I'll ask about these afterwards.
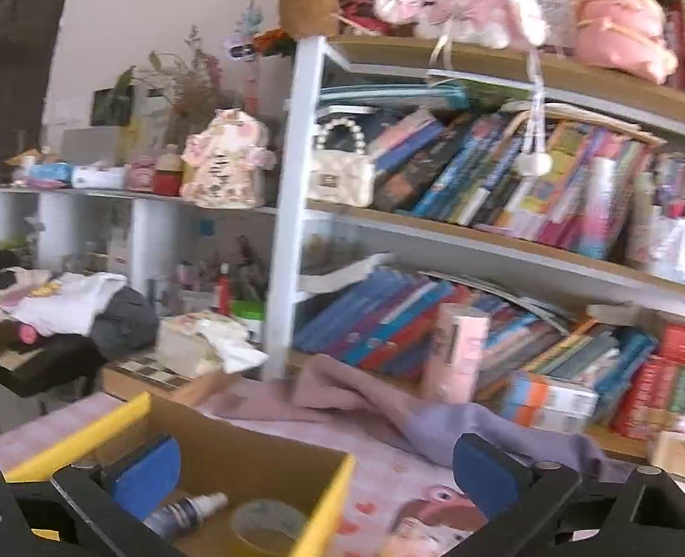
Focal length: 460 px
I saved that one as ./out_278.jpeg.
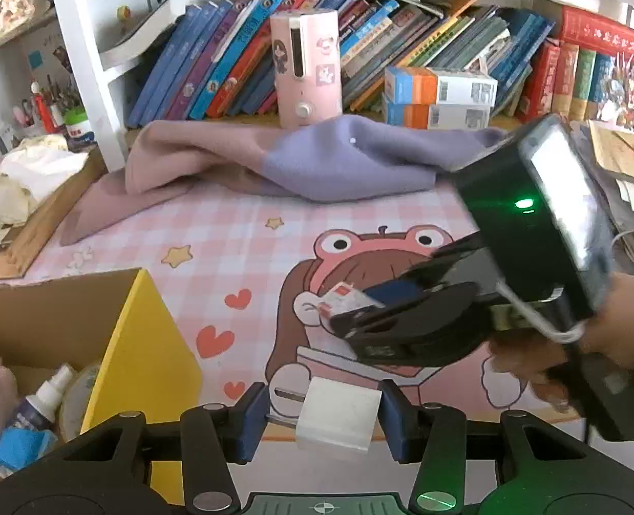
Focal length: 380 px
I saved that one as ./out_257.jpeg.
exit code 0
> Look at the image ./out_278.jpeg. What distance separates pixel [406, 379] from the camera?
81.4 cm.
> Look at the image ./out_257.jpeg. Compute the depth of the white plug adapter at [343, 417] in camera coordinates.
12.4 cm.
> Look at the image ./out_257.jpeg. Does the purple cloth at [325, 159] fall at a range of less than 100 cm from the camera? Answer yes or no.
Yes.
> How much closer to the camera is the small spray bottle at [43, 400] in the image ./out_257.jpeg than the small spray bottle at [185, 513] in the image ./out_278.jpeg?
16.5 cm.
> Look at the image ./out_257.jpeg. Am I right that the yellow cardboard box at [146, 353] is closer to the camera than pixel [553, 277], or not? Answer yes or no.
No.
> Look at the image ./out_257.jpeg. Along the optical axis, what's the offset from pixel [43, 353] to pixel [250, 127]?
18.2 cm.
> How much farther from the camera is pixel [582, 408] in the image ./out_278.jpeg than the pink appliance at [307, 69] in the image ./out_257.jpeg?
24.7 cm.
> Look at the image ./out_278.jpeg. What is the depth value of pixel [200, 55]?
91.2 cm.
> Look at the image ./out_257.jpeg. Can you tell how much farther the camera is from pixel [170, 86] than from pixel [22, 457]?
35.2 cm.
